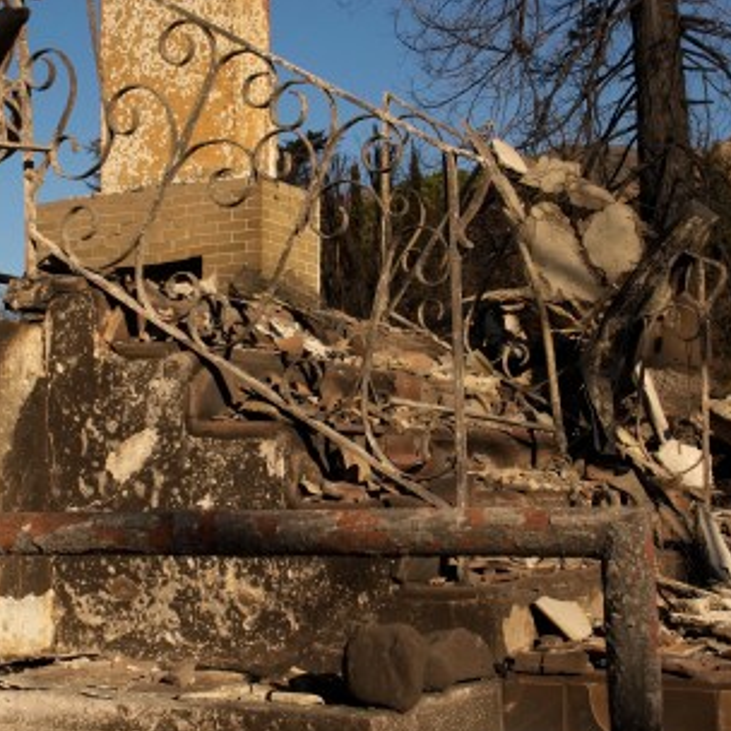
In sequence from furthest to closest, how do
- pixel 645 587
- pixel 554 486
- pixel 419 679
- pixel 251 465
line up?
pixel 554 486 → pixel 251 465 → pixel 419 679 → pixel 645 587

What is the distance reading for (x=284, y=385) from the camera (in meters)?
6.41

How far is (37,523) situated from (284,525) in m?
0.47

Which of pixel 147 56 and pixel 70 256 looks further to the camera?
pixel 147 56

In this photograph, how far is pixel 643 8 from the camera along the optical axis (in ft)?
42.8

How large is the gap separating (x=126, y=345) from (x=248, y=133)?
209 cm

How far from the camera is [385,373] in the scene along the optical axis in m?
7.09

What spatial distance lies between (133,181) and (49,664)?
3077 mm

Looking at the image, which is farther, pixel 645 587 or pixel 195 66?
pixel 195 66

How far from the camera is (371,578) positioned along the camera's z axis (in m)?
5.69

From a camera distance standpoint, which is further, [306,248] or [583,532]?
[306,248]

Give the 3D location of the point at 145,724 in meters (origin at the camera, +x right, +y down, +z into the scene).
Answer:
(-0.74, 1.21, 5.16)

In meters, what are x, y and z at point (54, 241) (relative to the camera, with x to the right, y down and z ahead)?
(-1.37, -0.54, 6.74)

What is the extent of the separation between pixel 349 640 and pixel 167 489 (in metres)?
1.41

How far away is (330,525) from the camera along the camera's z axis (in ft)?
8.43

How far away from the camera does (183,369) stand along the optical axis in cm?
625

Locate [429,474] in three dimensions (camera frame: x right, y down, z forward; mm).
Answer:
(259, 446, 6306)

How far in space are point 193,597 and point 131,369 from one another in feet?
3.23

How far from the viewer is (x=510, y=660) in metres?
5.64

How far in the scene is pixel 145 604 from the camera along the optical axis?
243 inches

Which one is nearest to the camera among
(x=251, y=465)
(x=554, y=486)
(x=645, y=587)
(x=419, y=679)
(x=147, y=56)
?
(x=645, y=587)

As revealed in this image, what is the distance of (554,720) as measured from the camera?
5519mm

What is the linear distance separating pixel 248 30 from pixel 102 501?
3149 millimetres
